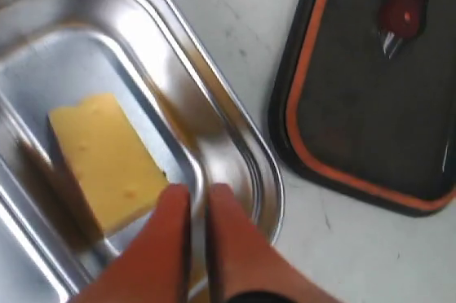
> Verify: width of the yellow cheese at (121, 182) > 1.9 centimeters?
yes
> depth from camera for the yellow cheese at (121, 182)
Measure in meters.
0.169 meters
